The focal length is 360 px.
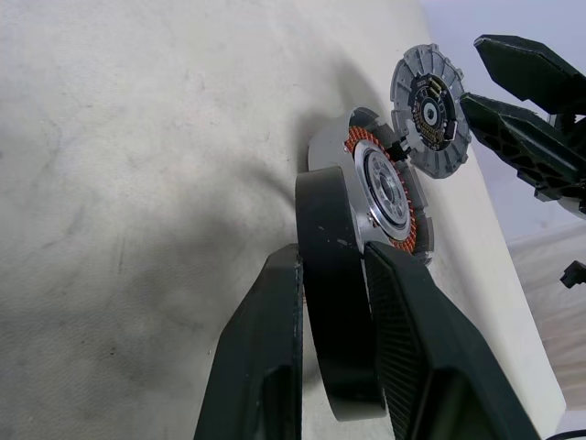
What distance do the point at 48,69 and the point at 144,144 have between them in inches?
1.18

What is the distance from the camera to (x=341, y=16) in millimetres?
290

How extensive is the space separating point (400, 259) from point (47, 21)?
11.4 cm

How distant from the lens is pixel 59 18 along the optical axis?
0.338ft

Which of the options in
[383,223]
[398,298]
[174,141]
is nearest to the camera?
[398,298]

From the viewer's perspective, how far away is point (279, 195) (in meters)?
0.154

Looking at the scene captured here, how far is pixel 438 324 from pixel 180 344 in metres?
0.068

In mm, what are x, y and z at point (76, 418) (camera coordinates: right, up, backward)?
(-47, -43, -77)

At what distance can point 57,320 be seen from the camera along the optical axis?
80 millimetres

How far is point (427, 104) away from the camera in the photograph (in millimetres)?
226

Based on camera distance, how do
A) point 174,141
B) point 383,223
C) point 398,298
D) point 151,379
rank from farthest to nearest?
point 383,223 → point 174,141 → point 151,379 → point 398,298

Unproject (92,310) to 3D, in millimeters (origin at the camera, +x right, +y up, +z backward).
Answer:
(-48, -21, -85)

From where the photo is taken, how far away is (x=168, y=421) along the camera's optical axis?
0.091 m

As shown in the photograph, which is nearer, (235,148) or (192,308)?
(192,308)

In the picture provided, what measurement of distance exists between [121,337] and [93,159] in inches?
1.87

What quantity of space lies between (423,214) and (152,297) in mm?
160

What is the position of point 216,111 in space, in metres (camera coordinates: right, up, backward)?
(-0.030, 0.043, -0.141)

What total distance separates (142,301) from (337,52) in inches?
8.95

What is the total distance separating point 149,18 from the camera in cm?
13.0

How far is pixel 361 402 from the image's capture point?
0.086m

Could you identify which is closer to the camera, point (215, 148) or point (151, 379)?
point (151, 379)

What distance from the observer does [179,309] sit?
0.331 ft

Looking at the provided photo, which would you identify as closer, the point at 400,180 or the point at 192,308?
the point at 192,308
